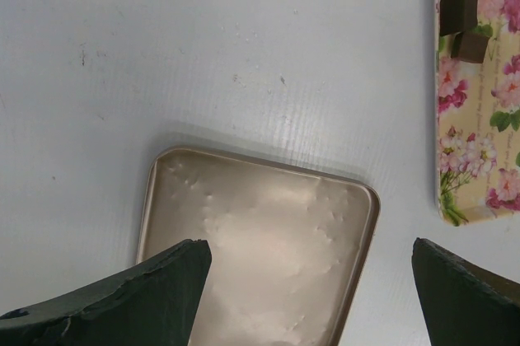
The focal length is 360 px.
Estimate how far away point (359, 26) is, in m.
0.27
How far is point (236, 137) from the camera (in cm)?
27.1
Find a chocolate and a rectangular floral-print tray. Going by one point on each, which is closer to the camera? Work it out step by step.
Chocolate: pixel (470, 43), depth: about 27.5 cm
Rectangular floral-print tray: pixel (518, 165), depth: about 34.3 cm
Depths: 27.5 < 34.3
Answer: chocolate
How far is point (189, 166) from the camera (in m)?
0.26
